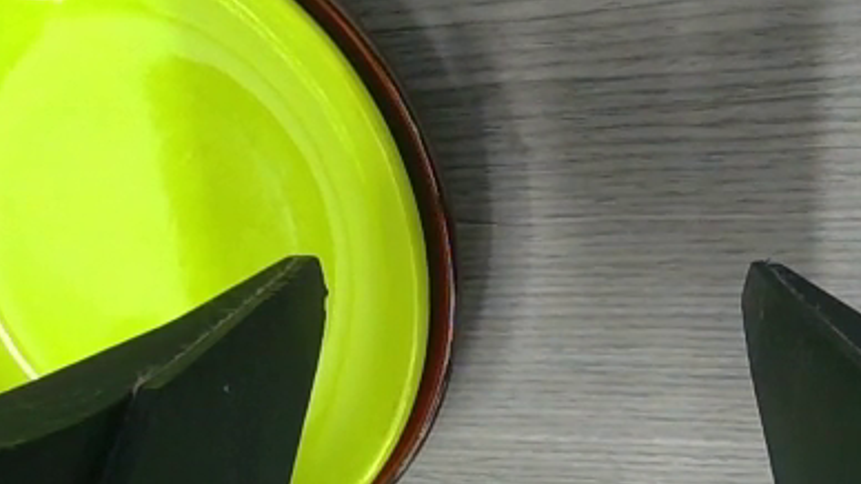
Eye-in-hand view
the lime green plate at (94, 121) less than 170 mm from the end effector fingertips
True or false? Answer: true
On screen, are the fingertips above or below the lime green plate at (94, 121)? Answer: below
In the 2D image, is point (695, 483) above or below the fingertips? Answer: below
